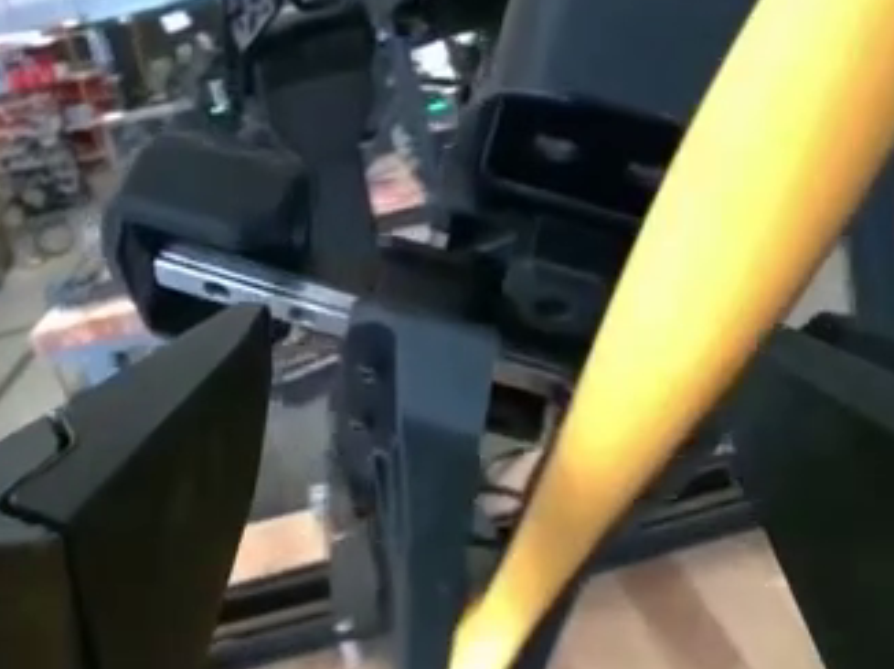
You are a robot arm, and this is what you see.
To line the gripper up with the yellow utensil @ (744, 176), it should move 0.018 metres right and 0.032 metres up.
